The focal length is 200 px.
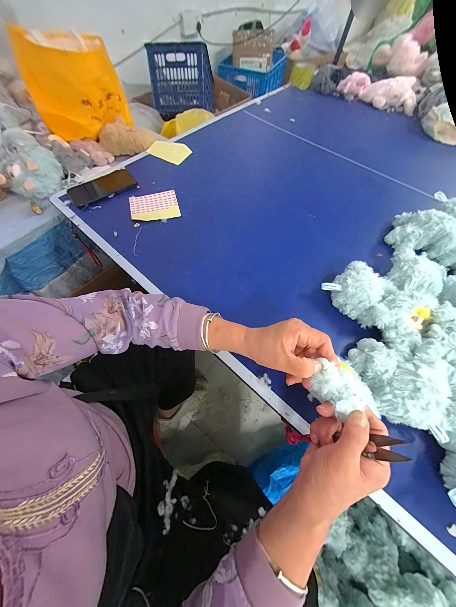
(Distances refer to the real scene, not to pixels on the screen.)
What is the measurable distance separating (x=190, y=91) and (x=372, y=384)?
72.01 inches

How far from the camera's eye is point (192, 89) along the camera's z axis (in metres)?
1.273

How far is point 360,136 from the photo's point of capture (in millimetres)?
757

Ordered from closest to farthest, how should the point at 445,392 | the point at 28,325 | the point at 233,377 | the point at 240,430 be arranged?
the point at 28,325 < the point at 445,392 < the point at 240,430 < the point at 233,377

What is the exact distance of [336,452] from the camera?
0.712 ft

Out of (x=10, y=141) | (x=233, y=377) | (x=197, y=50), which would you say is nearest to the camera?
(x=10, y=141)

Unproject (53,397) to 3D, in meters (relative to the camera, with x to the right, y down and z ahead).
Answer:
(-0.215, 0.116, 0.246)

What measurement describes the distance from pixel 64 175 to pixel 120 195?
0.194m

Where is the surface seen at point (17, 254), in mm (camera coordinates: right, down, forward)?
(-524, -122, 499)

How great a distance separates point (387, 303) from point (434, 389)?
141 mm

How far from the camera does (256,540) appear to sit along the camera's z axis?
0.243m

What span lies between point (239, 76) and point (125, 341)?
6.861ft

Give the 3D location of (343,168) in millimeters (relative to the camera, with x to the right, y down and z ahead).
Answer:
(358, -422, 623)

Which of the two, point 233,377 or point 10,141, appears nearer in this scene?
point 10,141

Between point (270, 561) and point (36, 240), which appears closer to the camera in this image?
point (270, 561)

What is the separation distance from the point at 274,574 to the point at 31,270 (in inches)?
30.26

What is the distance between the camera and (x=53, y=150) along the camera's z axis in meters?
0.525

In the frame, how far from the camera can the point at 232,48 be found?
1.521 m

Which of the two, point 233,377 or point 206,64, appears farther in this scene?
point 206,64

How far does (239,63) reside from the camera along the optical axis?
5.043 feet

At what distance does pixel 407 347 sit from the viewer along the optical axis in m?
0.331

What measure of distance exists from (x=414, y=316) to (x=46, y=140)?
946 mm

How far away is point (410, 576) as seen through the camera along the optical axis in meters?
0.491
